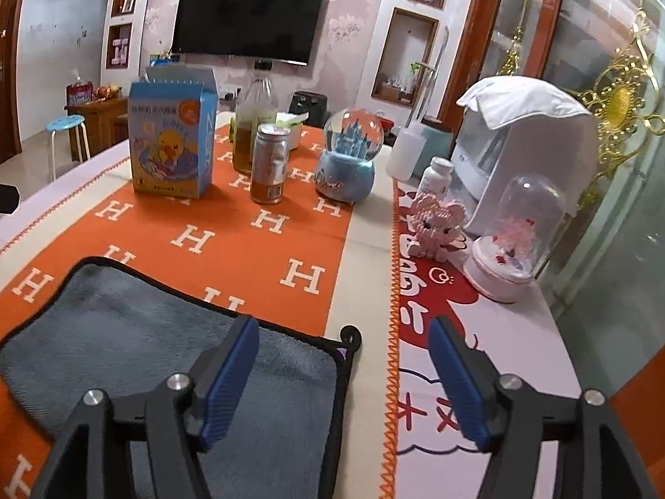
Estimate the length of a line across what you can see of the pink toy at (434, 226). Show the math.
Physical span ≈ 8.5 cm
Edge pixels: (427, 258), (440, 202)
Span in the image = sqrt((440 - 427)^2 + (258 - 202)^2) = 57 px
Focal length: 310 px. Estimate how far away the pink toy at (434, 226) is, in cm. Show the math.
Depth = focal length * physical span / span in the image = 310 * 8.5 / 57 = 46.2 cm
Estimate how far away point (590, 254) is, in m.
0.510
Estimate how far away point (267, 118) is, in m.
0.499
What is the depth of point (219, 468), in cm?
16.1
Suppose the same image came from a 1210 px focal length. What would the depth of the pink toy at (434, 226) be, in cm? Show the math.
Depth = focal length * physical span / span in the image = 1210 * 8.5 / 57 = 180.4 cm
